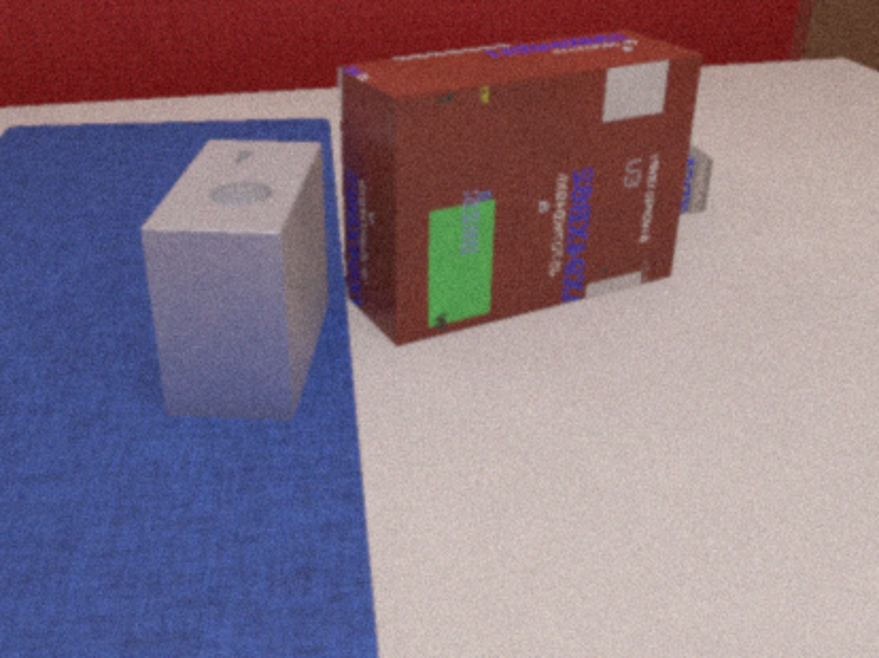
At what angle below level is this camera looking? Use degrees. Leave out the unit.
29
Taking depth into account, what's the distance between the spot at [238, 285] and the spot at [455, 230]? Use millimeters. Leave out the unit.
105
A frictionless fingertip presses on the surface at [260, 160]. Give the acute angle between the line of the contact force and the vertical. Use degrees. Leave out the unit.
1
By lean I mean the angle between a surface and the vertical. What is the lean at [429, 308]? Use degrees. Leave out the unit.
0
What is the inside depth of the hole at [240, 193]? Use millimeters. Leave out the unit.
8
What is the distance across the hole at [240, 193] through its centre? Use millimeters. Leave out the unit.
25
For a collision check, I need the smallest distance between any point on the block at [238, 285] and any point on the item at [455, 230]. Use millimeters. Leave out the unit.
10
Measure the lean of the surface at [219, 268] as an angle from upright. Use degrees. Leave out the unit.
0
